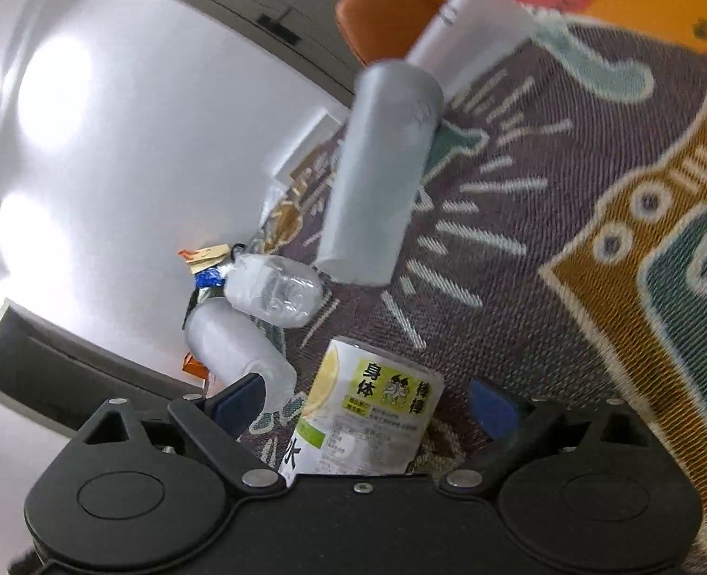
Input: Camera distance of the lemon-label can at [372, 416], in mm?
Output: Roughly 137 millimetres
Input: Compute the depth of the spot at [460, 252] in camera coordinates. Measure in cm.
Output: Roughly 20.6 centimetres
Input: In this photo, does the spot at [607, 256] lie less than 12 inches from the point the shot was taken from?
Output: Yes
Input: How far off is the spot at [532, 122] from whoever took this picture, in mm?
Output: Roughly 194 millimetres
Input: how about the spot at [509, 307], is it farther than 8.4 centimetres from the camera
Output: Yes
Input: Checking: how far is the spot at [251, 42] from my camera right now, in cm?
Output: Roughly 125.9 centimetres
